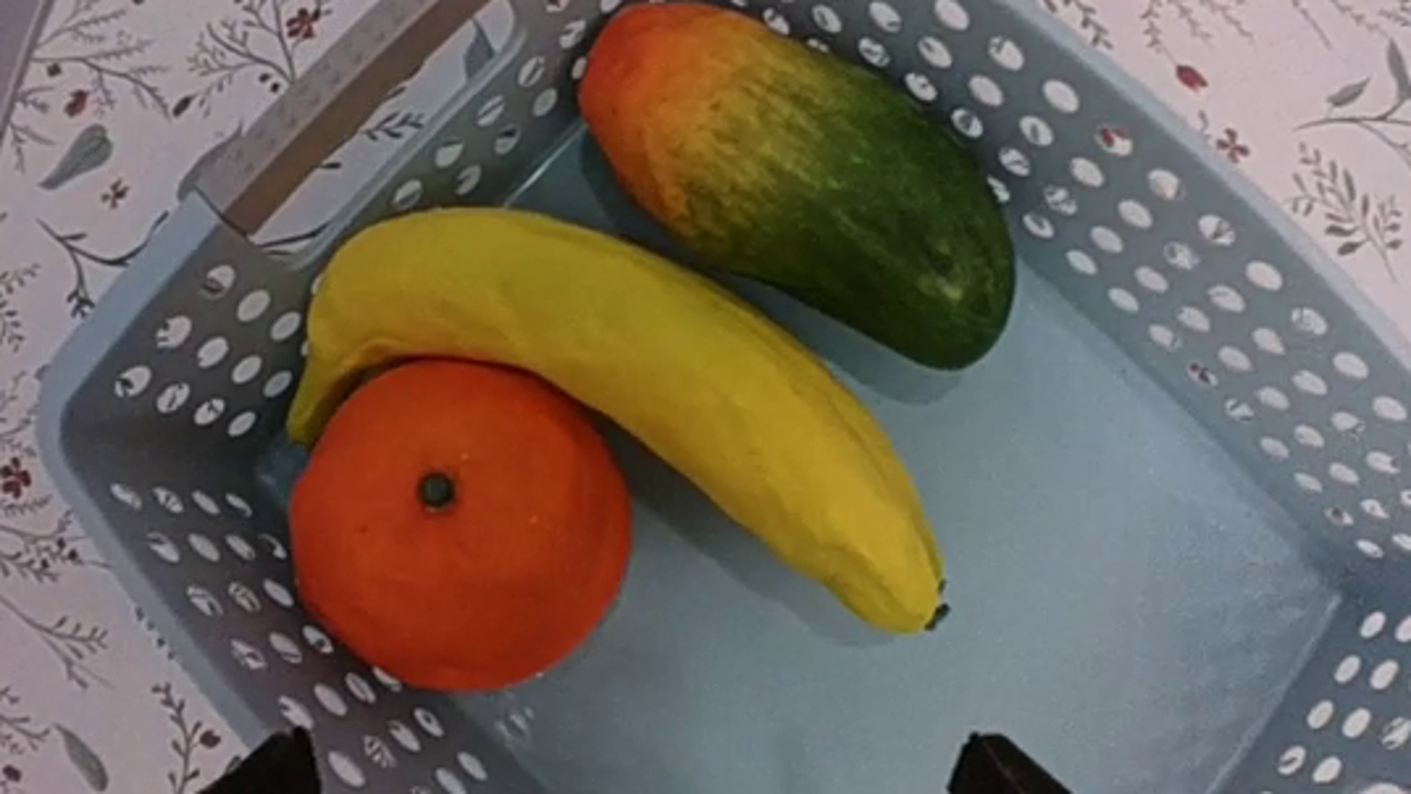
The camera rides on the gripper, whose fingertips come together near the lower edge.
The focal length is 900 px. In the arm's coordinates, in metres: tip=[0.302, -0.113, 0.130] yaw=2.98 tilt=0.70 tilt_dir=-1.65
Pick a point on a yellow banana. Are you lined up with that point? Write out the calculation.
Yellow banana: pixel (642, 361)
Going straight down, the gripper lands at: (675, 666)
Offset right in the picture ≈ -0.004 m
Offset up in the picture ≈ 0.065 m
Picture right, in the arm's axes = (cos(yaw), sin(yaw)) = (cos(2.98), sin(2.98)) = (-0.987, 0.161)
Picture up, in the arm's axes = (-sin(yaw), cos(yaw)) = (-0.161, -0.987)
Move = offset right × picture right + offset up × picture up = -0.004 × (-0.987, 0.161) + 0.065 × (-0.161, -0.987) = (-0.007, -0.065) m
Target = tip + move = (0.302, -0.113) + (-0.007, -0.065) = (0.295, -0.178) m
Distance to move = √((-0.007)² + (-0.065)²) = 0.065 m
Lined up (within 0.02 m)? 0.065 ≥ 0.02, so no
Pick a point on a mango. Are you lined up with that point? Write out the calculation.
Mango: pixel (813, 177)
Going straight down, the gripper lands at: (675, 666)
Offset right in the picture ≈ 0.034 m
Offset up in the picture ≈ 0.108 m
Picture right, in the arm's axes = (cos(yaw), sin(yaw)) = (cos(2.98), sin(2.98)) = (-0.987, 0.161)
Picture up, in the arm's axes = (-sin(yaw), cos(yaw)) = (-0.161, -0.987)
Move = offset right × picture right + offset up × picture up = 0.034 × (-0.987, 0.161) + 0.108 × (-0.161, -0.987) = (-0.051, -0.101) m
Target = tip + move = (0.302, -0.113) + (-0.051, -0.101) = (0.251, -0.214) m
Distance to move = √((-0.051)² + (-0.101)²) = 0.113 m
Lined up (within 0.02 m)? 0.113 ≥ 0.02, so no
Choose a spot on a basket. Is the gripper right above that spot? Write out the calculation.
Basket: pixel (1167, 216)
Going straight down, the gripper lands at: (675, 666)
Offset right in the picture ≈ 0.113 m
Offset up in the picture ≈ 0.094 m
Picture right, in the arm's axes = (cos(yaw), sin(yaw)) = (cos(2.98), sin(2.98)) = (-0.987, 0.161)
Picture up, in the arm's axes = (-sin(yaw), cos(yaw)) = (-0.161, -0.987)
Move = offset right × picture right + offset up × picture up = 0.113 × (-0.987, 0.161) + 0.094 × (-0.161, -0.987) = (-0.127, -0.075) m
Target = tip + move = (0.302, -0.113) + (-0.127, -0.075) = (0.175, -0.188) m
Distance to move = √((-0.127)² + (-0.075)²) = 0.147 m
Lined up (within 0.02 m)? 0.147 ≥ 0.02, so no
